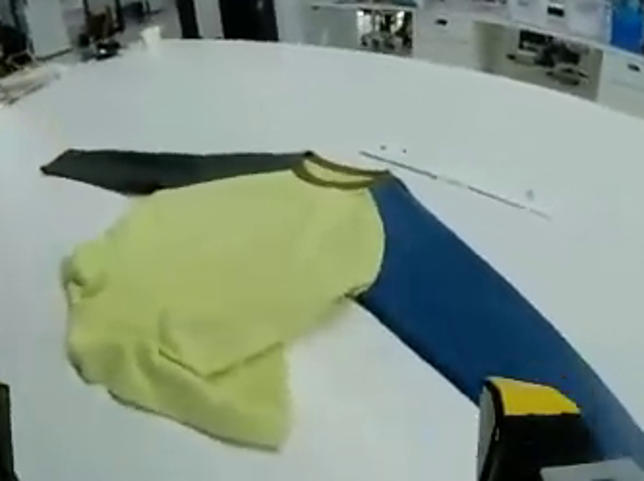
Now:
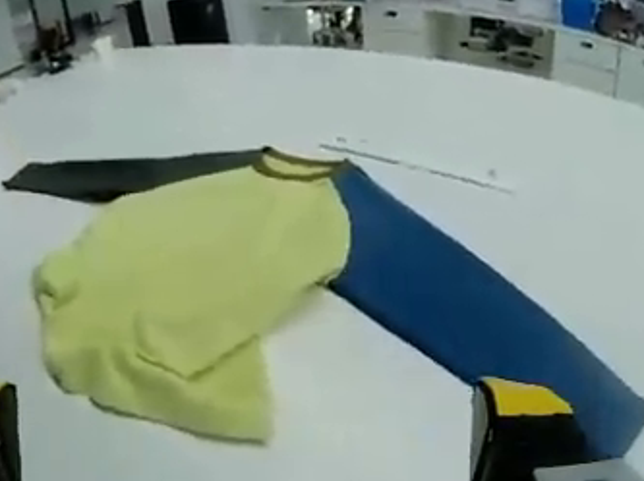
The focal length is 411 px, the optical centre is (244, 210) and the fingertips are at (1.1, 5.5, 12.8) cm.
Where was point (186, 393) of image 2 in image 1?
[203, 392]
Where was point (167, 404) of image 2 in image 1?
[182, 402]
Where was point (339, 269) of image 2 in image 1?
[370, 282]
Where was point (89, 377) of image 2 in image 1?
[110, 369]
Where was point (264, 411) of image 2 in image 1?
[282, 421]
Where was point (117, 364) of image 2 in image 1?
[139, 359]
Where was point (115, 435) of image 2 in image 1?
[130, 429]
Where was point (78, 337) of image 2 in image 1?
[103, 328]
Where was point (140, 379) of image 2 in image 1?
[158, 375]
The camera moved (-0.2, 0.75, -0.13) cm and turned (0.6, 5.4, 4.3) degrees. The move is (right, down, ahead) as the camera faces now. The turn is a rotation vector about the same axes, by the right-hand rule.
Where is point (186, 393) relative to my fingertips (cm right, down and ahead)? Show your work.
Same point in image 1: (203, 392)
Lens distortion: too large to triangulate
Depth by eye ≈ 27.8 cm
Right of the camera ≈ -4.2 cm
Down from the camera ≈ 13.4 cm
Offset = (right, down, depth) - fingertips = (-4.2, 13.4, 27.8) - (1.1, 5.5, 12.8) = (-5.3, 7.9, 15.0) cm
If I closed now, would that point be between the fingertips? no
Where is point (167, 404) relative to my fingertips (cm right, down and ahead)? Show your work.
Same point in image 1: (182, 402)
Lens distortion: large, but it has little effect on this depth
Without the rotation = (182, 402) rotated by (-0.6, -5.4, -4.3) degrees = (157, 416)
Shift in y = 416 - 404 = 12 px
Pixels from centre = 416 - 210 = 206 px
Depth = (focal length · move down - pixels from centre · move ahead) / shift = (411 · 0.75 - 206 · (-0.13)) / 12 = (308.25 - (-26.78)) / 12 = 335.03 / 12 = 27.9 cm
Right of the camera ≈ -5.7 cm
Down from the camera ≈ 14.6 cm
Offset = (right, down, depth) - fingertips = (-5.7, 14.6, 27.9) - (1.1, 5.5, 12.8) = (-6.8, 9.1, 15.1) cm
If I closed now, would that point be between the fingertips? no
